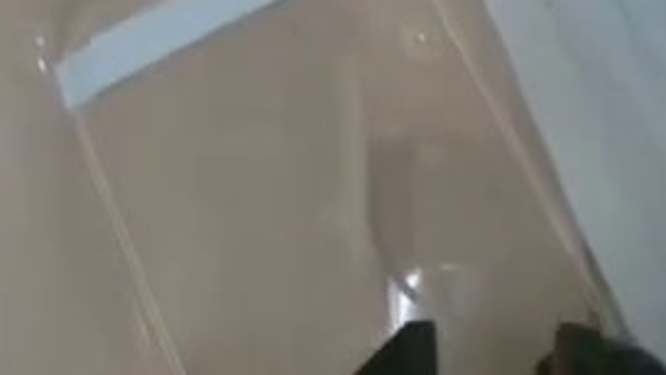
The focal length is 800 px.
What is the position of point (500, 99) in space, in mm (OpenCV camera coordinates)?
(34, -18, 157)

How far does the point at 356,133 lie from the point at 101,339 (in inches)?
2.67

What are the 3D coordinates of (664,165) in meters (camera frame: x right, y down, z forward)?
(0.063, -0.004, 0.144)

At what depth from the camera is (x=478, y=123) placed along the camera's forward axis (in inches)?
6.19

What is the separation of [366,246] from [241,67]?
1.86 inches

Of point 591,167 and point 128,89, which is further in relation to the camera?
point 128,89

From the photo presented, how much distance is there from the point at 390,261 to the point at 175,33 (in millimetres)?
69

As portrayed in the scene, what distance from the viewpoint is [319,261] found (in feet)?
0.53

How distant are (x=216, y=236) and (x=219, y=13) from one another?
4.8 centimetres

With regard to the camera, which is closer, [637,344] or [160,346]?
[637,344]

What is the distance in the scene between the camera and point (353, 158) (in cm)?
16.3

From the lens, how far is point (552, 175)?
0.15m

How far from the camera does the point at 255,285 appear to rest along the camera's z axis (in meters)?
0.16

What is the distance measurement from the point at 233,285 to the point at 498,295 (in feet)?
0.18

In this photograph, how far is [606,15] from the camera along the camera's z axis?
152mm

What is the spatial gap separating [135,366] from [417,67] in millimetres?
84

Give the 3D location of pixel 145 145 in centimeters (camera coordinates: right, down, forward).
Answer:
(-3.9, -0.9, 17.7)

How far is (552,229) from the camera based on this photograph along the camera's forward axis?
149mm

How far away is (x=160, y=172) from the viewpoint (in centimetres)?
17.4

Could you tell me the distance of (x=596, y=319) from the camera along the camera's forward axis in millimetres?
143
